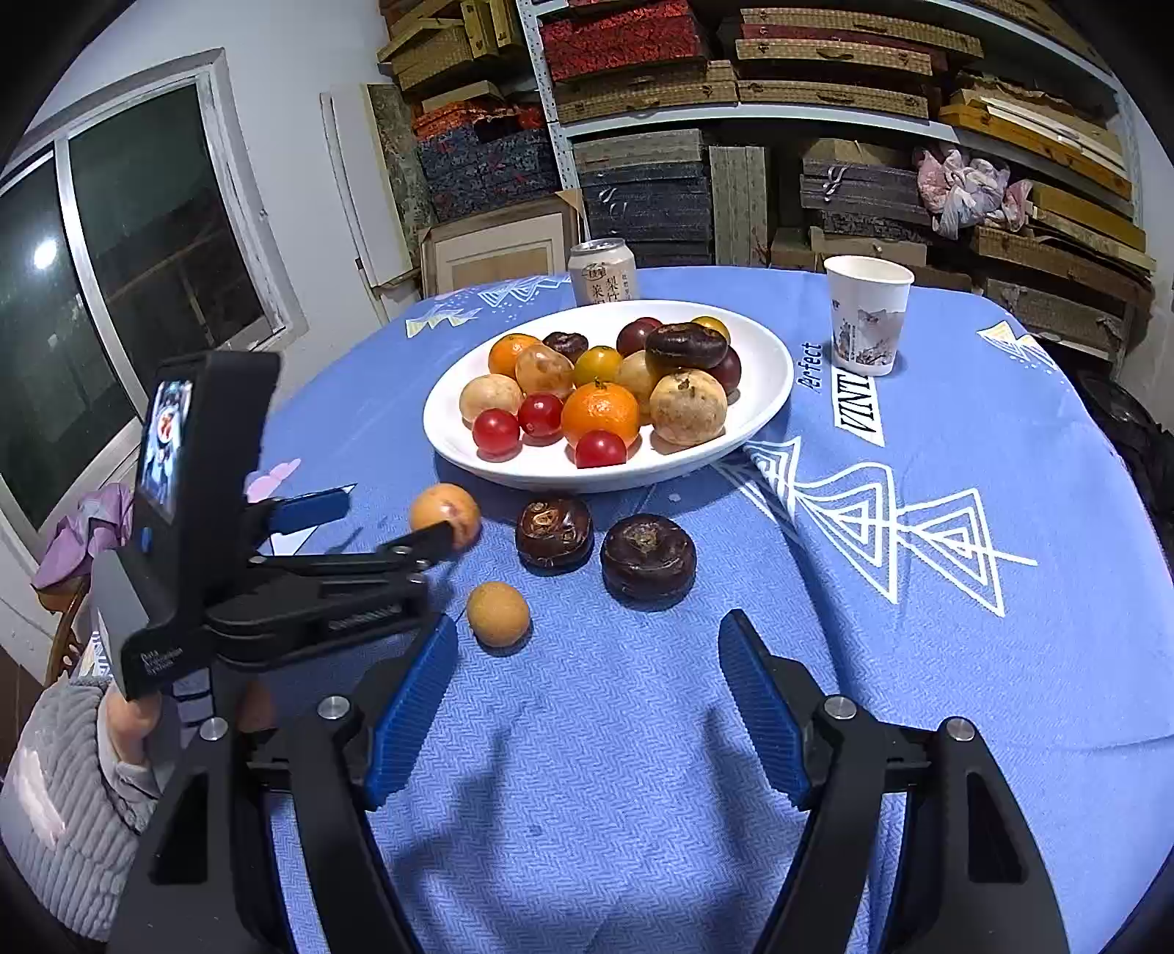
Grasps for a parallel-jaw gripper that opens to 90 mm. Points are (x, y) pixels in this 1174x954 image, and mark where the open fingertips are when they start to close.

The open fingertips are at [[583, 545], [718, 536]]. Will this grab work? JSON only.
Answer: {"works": false, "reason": "blocked"}

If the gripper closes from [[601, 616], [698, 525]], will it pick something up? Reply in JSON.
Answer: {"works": true}

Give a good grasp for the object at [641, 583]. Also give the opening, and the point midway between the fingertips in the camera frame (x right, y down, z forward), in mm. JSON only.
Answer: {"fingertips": [[592, 601], [700, 533]], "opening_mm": 62, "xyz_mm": [27, 30, 206]}

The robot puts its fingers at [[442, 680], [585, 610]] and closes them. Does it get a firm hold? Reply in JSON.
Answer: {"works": false, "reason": "slips"}

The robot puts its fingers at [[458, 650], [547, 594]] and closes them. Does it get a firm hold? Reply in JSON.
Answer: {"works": true}

